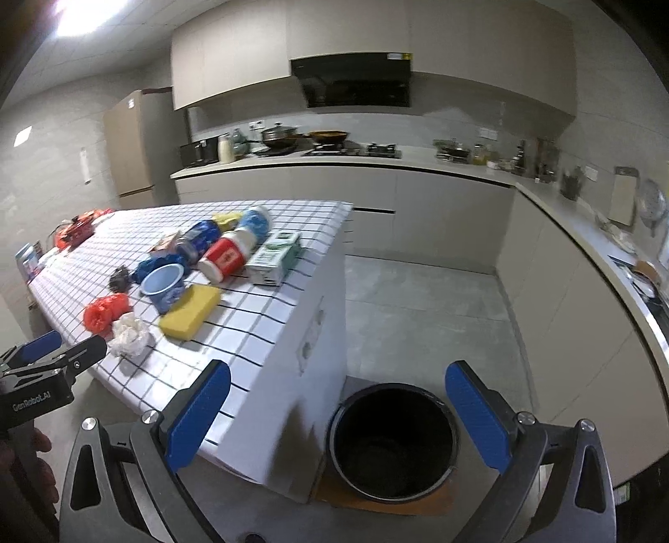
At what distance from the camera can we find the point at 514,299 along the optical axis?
137.4cm

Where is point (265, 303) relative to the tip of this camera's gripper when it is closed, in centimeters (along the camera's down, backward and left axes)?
(-1.3, -24.4, 10.9)

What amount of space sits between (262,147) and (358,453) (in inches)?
100.77

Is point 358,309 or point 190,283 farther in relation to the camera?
point 358,309

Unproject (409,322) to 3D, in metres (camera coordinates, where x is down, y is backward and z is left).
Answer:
(0.203, -1.480, -0.432)

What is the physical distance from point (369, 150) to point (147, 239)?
5.292 feet

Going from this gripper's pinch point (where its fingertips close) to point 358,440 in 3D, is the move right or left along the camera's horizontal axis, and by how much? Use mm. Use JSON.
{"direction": "right", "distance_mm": 52}

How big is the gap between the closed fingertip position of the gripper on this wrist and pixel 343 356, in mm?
944

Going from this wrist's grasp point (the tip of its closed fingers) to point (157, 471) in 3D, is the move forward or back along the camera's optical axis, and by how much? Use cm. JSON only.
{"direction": "back", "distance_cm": 8.8}

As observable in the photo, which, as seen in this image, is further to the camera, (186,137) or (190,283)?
(186,137)

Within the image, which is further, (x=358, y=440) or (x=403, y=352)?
(x=403, y=352)

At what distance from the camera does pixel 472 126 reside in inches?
62.09

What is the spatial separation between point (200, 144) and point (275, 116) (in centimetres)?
73.7

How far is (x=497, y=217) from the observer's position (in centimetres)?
151.5

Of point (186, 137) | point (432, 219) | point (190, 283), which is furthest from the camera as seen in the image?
point (186, 137)

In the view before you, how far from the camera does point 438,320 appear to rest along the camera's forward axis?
147.7 centimetres

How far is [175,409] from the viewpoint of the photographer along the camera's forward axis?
2.69 inches

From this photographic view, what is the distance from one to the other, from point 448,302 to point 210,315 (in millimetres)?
1561

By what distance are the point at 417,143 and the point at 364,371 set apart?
5.928 ft

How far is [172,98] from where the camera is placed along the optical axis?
168.8cm

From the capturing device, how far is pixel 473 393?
0.270 feet

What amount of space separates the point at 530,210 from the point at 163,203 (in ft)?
10.000

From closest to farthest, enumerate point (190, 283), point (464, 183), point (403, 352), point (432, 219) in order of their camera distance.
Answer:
point (190, 283), point (403, 352), point (464, 183), point (432, 219)

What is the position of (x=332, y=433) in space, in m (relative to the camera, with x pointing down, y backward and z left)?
(0.250, -0.391, 0.009)

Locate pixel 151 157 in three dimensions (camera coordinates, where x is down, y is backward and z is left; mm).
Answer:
(-1251, -1735, 1776)

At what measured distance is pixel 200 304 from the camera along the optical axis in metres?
0.340

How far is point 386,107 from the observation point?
169.4 cm
